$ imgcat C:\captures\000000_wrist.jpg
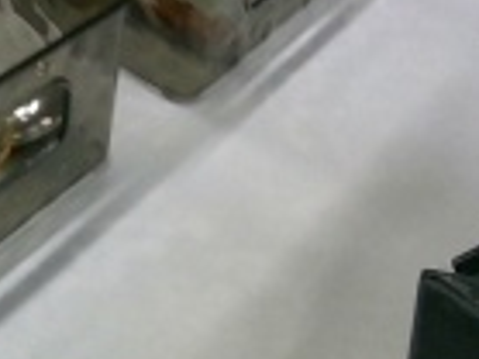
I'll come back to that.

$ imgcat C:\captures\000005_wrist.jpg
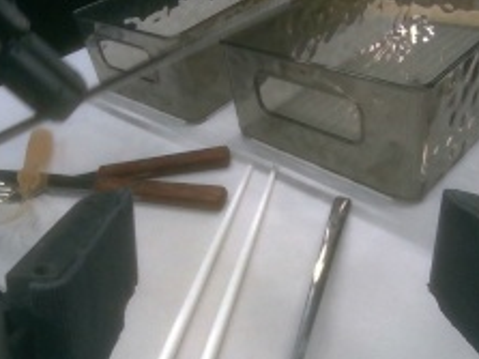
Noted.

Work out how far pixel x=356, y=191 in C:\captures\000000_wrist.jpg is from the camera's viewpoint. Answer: 32.1 centimeters
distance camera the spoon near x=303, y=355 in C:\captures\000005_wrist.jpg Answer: 19.8 centimeters
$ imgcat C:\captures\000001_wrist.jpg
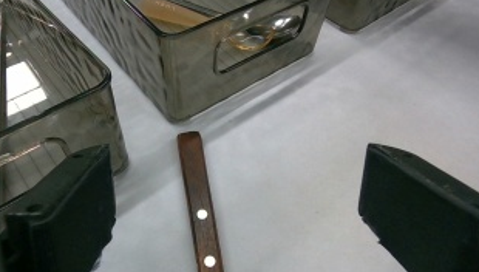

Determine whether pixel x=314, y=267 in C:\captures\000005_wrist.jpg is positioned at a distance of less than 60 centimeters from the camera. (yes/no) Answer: yes
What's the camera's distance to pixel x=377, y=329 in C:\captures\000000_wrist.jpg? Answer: 27.5 centimeters
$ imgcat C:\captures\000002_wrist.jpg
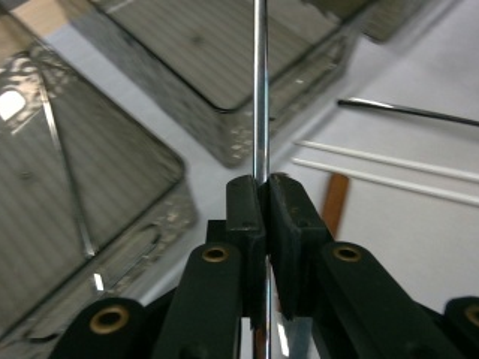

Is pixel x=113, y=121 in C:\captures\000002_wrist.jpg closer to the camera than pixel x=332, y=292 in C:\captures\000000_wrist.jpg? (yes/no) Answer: yes
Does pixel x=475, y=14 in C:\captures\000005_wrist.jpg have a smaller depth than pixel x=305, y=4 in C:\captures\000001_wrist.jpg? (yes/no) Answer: no
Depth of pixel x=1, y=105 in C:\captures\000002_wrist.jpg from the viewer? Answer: 28.9 centimeters
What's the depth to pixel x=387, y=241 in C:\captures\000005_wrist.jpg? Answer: 25.2 centimeters
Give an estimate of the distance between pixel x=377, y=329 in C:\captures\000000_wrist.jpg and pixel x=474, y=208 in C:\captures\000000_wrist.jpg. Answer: 8.1 centimeters
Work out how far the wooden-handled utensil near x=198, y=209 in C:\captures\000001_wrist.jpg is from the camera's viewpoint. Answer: 19.1 centimeters
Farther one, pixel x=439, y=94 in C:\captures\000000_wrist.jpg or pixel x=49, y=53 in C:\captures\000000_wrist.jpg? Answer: pixel x=439, y=94 in C:\captures\000000_wrist.jpg
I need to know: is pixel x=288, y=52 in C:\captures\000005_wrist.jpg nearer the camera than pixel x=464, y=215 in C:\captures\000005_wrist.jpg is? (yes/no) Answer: no
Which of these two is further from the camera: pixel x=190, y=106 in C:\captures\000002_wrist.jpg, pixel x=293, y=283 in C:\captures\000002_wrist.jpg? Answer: pixel x=190, y=106 in C:\captures\000002_wrist.jpg
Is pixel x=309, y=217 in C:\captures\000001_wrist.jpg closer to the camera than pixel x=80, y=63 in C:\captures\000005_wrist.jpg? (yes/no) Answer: yes
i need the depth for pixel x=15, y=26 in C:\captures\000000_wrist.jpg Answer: 29.9 centimeters
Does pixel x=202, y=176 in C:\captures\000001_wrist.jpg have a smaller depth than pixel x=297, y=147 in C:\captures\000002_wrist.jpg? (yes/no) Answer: yes
